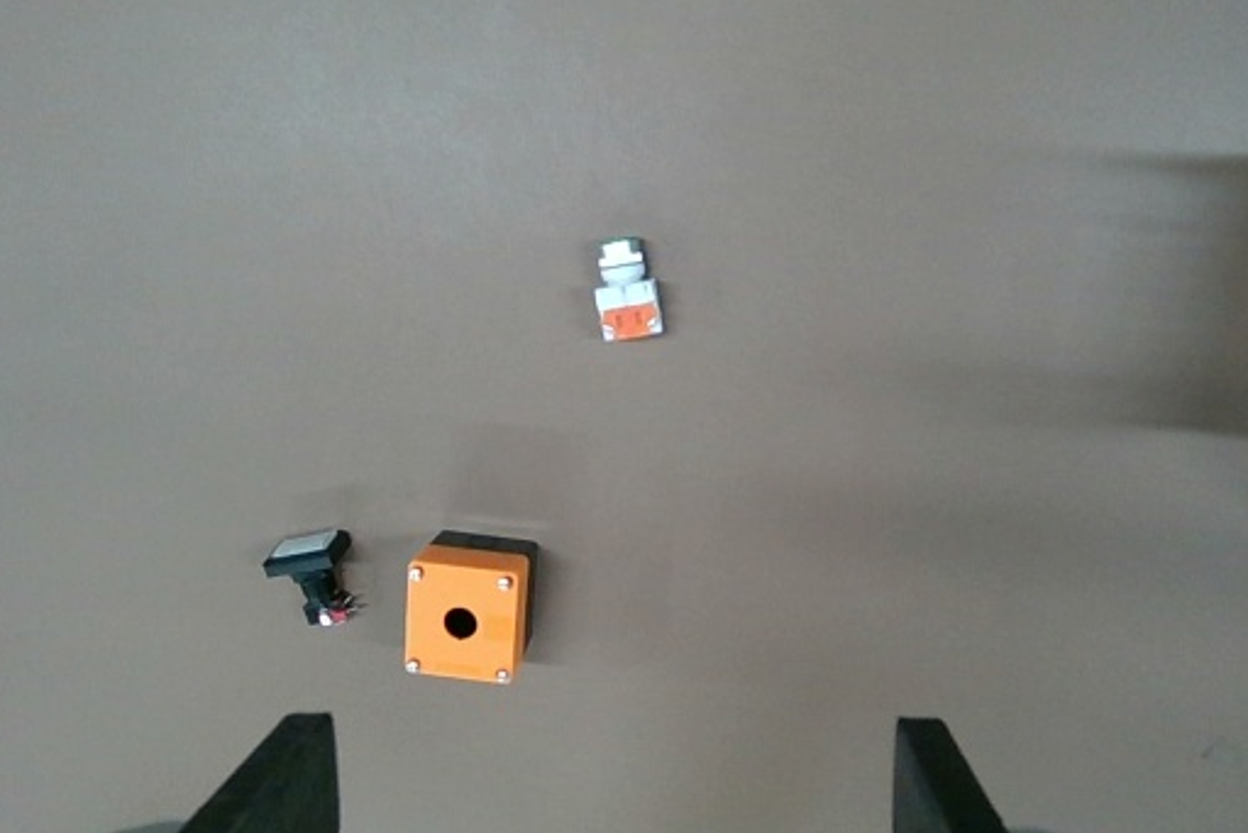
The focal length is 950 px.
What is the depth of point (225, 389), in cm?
65.1
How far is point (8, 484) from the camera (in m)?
0.675
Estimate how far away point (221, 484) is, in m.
0.665
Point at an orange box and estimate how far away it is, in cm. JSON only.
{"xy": [467, 580], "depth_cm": 60.2}
